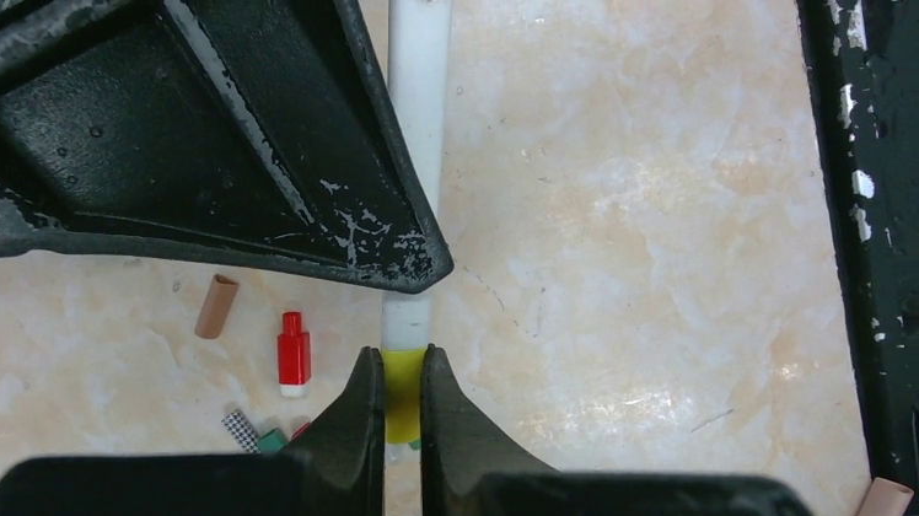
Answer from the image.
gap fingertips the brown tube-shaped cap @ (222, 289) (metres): 0.136
